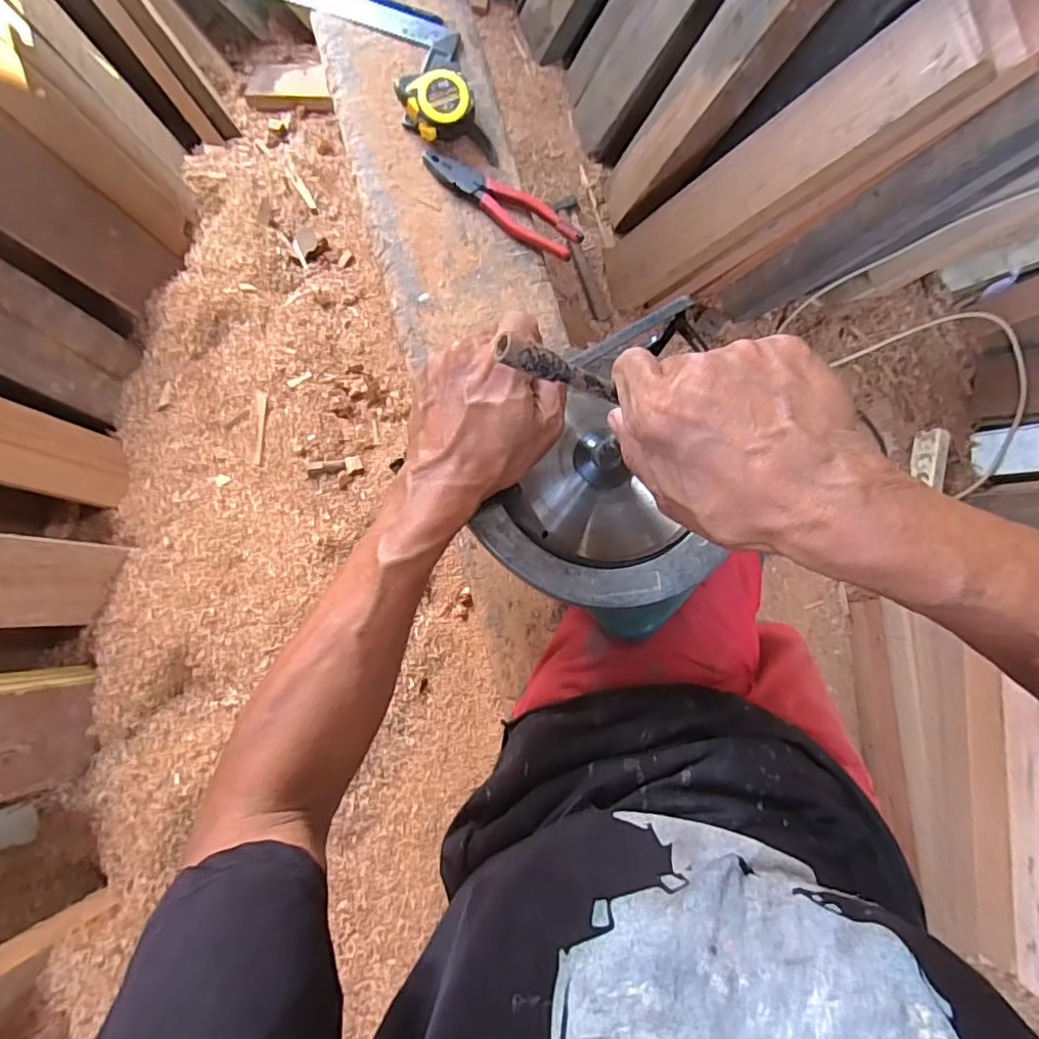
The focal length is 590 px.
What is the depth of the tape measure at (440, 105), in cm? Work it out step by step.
Opposite edges: (398, 99), (473, 99)
Real size ≈ 8.2 cm
Apparent size = 473 - 398 = 75 px
Distance = focal length · real size / apparent size = 590 · 8.2 / 75 = 64.5 cm
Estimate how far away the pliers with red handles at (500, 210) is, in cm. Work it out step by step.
Opposite edges: (424, 151), (570, 254)
Real size ≈ 19.7 cm
Apparent size = √((570 - 424)² + (254 - 151)²) = 179 px
Distance = focal length · real size / apparent size = 590 · 19.7 / 179 = 64.9 cm
